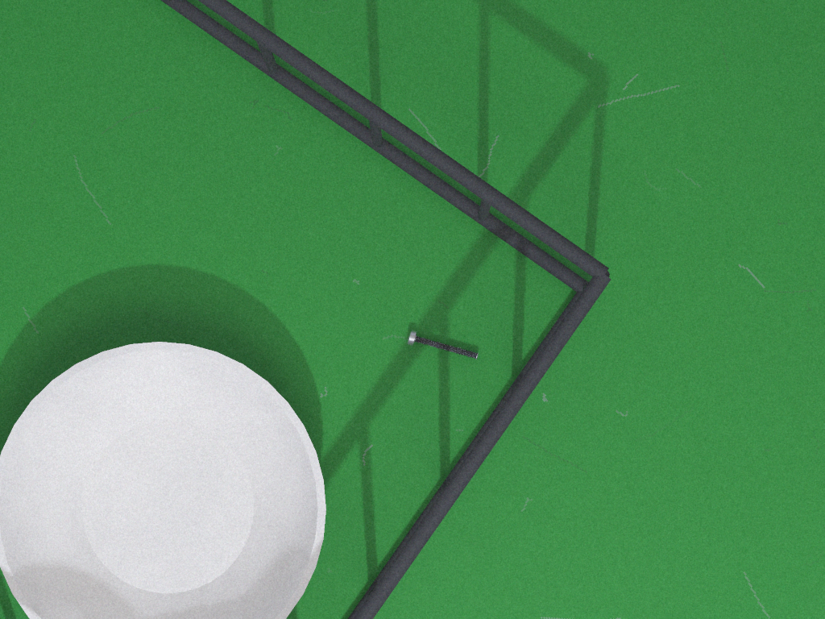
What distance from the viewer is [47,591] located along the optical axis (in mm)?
852

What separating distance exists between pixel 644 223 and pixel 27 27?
249 mm

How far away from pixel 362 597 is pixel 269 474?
5.9 centimetres

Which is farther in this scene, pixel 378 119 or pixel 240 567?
pixel 240 567

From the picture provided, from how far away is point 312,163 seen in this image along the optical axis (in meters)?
0.885

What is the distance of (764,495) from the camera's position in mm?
877

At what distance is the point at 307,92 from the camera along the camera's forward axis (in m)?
0.880

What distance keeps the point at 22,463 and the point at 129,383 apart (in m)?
0.049

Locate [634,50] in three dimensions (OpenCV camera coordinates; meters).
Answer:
(0.085, -0.100, 0.887)

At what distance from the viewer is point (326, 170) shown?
88.5 cm

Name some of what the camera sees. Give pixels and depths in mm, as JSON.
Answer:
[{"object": "bolt", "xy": [439, 345], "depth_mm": 877}]

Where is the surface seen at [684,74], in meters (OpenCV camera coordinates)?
(0.105, -0.090, 0.887)

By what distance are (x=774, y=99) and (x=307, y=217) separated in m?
0.185

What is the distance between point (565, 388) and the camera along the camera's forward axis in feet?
2.887

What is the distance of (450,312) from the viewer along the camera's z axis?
0.882 meters

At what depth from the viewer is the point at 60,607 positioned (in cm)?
85.2

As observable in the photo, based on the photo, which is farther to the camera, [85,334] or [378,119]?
[85,334]
